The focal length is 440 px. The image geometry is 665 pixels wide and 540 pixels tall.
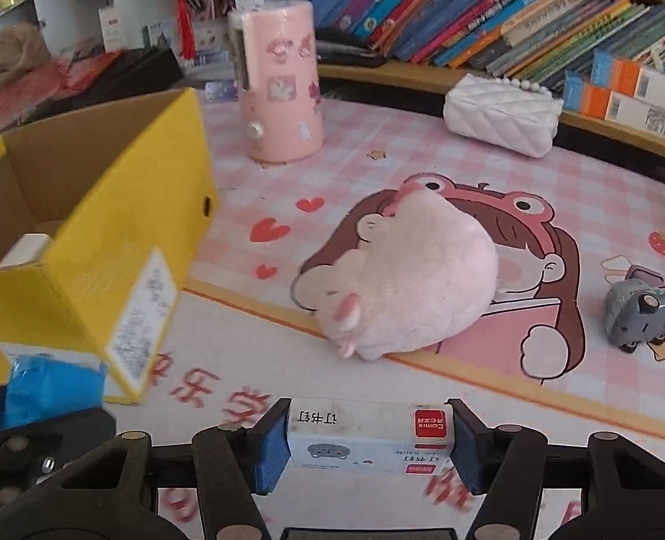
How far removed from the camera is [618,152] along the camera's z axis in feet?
1.426

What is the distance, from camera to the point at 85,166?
0.365 meters

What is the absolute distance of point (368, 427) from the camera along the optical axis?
4.50 inches

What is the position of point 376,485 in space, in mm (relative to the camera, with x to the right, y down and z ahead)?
(21, 107, 199)

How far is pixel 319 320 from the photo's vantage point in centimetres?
24.7

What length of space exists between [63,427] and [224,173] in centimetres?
35.5

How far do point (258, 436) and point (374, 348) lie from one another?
142 mm

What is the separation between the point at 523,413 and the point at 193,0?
3.221ft

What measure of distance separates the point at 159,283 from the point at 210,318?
0.043 meters

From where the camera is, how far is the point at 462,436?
0.339ft

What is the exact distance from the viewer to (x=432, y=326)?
227 millimetres

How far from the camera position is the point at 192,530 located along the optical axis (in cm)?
18.5

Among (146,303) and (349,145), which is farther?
(349,145)

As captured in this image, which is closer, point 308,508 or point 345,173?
point 308,508

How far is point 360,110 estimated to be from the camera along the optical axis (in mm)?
540

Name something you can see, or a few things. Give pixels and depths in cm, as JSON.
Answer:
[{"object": "red label", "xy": [433, 423], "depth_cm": 11.5}, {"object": "grey toy car", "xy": [638, 308], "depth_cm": 22.1}, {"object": "yellow box", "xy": [60, 261], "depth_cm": 17.7}, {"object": "pink plush toy", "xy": [413, 282], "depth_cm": 22.2}]

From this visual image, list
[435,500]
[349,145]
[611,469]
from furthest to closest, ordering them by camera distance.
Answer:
[349,145] > [435,500] > [611,469]

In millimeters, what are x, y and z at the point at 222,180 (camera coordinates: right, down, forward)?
(-112, -91, 431)
